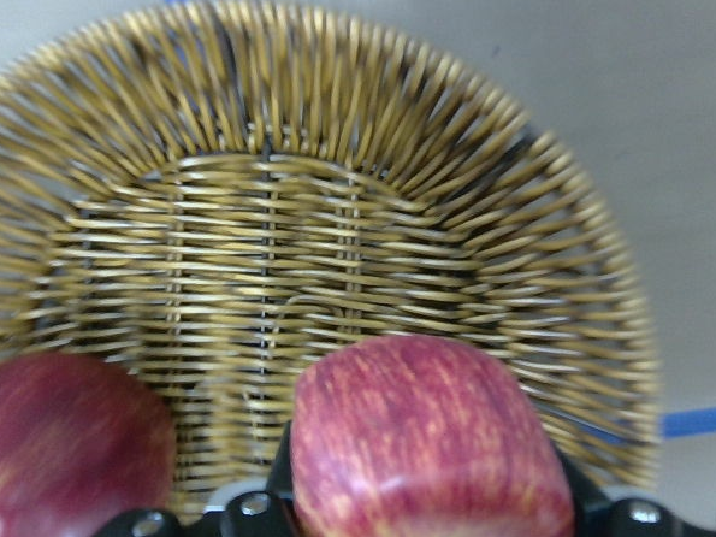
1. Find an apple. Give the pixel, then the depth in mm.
(x=430, y=452), 106 mm
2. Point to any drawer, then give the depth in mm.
Not in the image.
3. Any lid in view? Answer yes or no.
No.
